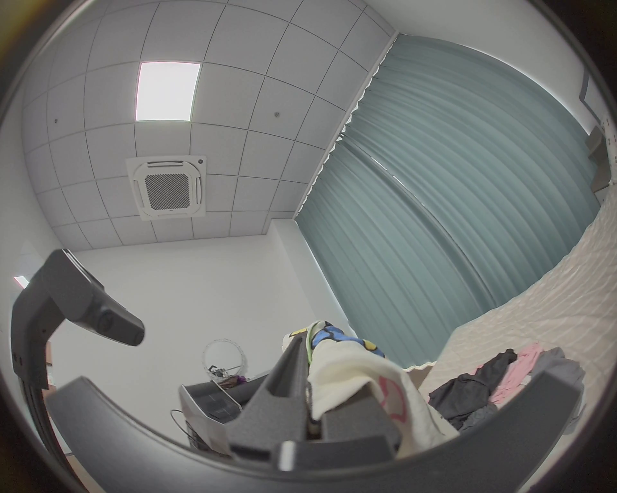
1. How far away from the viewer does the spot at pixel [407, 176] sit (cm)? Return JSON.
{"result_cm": 138.7}
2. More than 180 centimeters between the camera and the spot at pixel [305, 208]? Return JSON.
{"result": true}
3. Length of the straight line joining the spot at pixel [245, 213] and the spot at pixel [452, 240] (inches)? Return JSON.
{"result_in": 104.2}
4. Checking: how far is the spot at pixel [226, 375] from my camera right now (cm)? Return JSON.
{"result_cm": 145.7}
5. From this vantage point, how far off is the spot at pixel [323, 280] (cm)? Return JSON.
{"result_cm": 247.1}
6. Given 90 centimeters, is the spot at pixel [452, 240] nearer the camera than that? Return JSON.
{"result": false}
